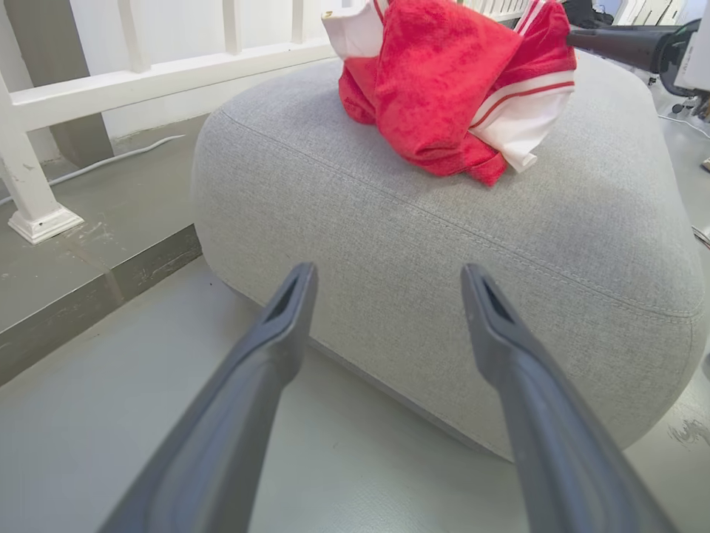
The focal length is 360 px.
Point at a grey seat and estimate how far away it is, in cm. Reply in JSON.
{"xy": [466, 245], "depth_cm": 29.8}
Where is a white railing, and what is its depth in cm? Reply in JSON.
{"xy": [15, 112], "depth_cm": 42.8}
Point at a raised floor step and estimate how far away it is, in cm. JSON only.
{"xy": [52, 312], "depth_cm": 44.3}
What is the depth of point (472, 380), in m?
0.337
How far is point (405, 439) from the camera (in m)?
0.474
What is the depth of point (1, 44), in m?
0.570
